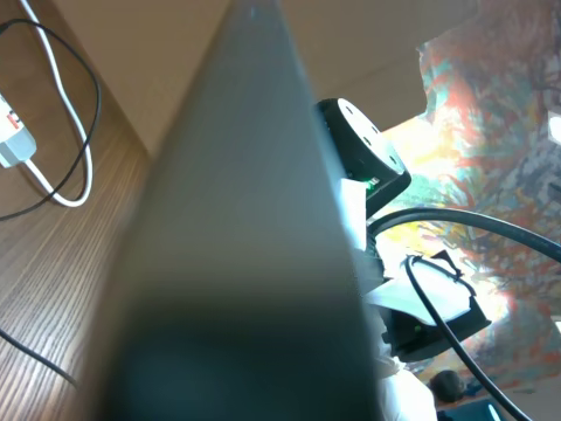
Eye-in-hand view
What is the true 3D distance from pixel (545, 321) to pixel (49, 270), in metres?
Roughly 4.065 m in a straight line.

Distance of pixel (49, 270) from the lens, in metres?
Approximately 0.447 m.

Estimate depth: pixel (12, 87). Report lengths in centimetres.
Around 49.6 cm.

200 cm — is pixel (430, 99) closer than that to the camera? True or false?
False

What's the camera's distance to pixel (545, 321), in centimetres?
It's about 345.3 cm away.

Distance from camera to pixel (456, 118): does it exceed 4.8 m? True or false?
False

